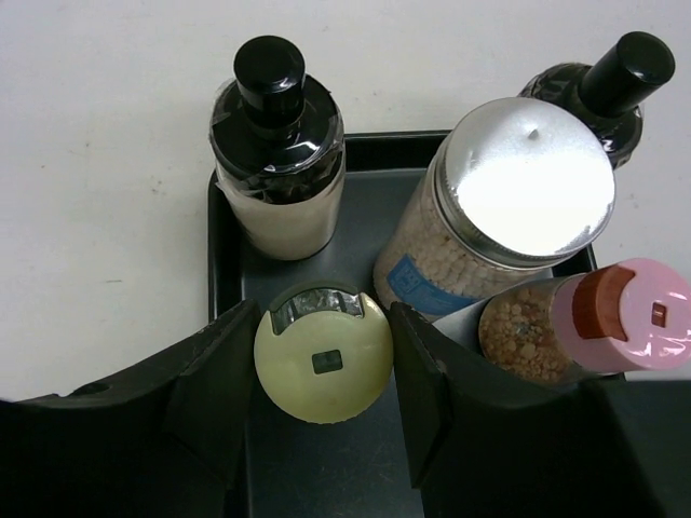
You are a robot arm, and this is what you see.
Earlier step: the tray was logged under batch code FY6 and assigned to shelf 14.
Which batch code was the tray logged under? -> Batch code FY6
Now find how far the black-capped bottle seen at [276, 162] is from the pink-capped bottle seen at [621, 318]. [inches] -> 6.0 inches or so.
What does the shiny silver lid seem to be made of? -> The shiny silver lid seems to be made of metal.
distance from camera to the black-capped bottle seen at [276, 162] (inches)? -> Maybe 6.8 inches.
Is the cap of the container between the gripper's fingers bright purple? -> No, the cap between the gripper's fingers is pale yellow.
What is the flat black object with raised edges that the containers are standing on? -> A black tray
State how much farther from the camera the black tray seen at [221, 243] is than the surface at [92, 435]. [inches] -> 7.9 inches farther.
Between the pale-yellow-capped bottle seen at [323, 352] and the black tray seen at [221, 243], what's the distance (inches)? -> Estimated: 5.5 inches.
